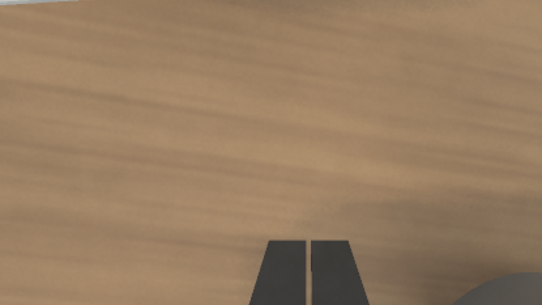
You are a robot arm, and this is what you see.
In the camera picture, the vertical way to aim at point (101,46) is up.
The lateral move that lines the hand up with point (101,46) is 4.0 centimetres left.
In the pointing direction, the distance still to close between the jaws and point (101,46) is 1.6 centimetres.
